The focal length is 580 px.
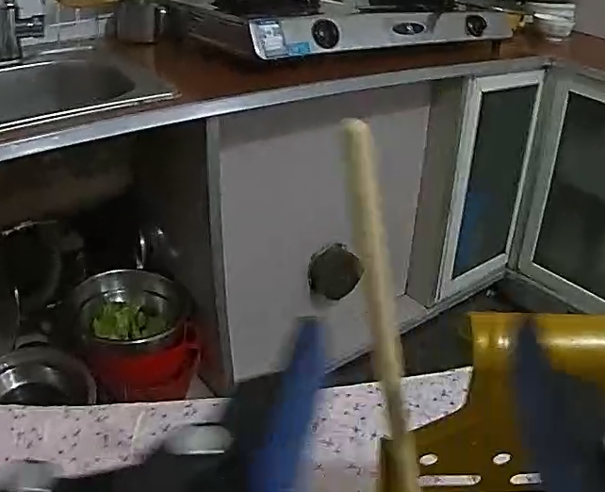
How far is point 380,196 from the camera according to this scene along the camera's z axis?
1.243m

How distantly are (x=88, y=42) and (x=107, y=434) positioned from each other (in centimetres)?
104.4

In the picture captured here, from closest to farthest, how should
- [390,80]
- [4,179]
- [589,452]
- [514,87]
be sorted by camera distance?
[589,452]
[4,179]
[390,80]
[514,87]

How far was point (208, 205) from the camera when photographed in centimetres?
91.5

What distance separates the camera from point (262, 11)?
951 millimetres

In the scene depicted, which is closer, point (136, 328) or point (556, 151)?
point (136, 328)

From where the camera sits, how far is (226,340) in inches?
43.01

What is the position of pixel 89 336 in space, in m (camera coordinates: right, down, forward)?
(-0.399, 0.172, 1.028)

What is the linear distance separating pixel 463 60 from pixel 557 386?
1.139 meters

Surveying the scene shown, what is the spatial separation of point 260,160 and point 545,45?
0.924m

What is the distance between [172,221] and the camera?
1.047m

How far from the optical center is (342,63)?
998 mm

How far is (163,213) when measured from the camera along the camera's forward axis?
1.076 m

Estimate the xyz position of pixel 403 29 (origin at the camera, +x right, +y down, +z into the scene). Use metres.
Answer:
(0.189, -0.419, 1.064)

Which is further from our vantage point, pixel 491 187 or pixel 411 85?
pixel 491 187

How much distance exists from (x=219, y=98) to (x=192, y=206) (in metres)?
0.213

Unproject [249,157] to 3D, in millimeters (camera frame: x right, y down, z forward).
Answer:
(-90, -144, 958)

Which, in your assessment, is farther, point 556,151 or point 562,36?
point 562,36

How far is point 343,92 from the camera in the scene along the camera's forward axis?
1026 mm

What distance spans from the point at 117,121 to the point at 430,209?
808mm

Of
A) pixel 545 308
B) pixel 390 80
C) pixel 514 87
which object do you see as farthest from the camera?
pixel 545 308

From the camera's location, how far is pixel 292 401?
0.309 feet

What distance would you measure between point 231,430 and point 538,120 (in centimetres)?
145.1
